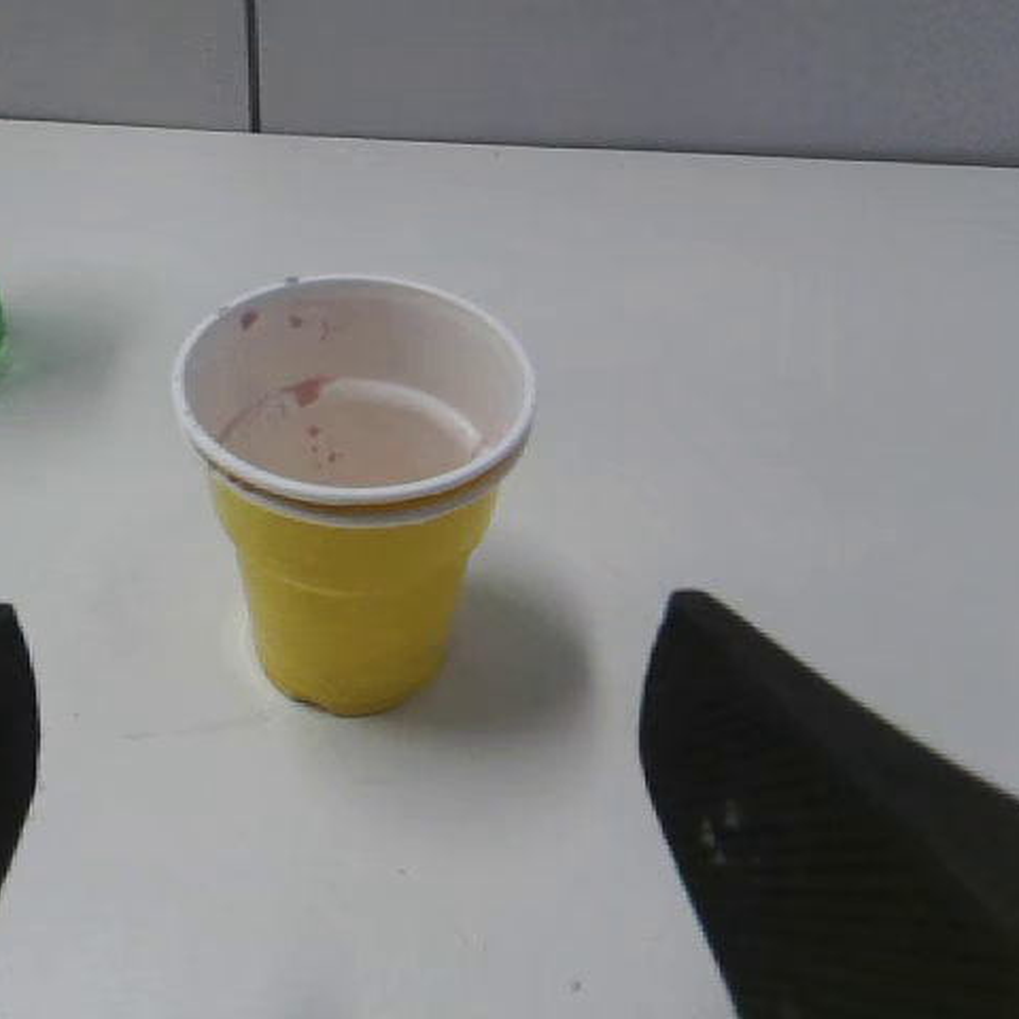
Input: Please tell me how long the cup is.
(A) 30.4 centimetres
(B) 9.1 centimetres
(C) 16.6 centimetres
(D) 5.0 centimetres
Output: (B)
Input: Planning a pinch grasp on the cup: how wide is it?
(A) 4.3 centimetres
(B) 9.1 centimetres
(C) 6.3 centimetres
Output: (C)
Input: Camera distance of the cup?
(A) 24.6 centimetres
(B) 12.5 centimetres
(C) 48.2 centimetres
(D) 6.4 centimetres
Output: (A)
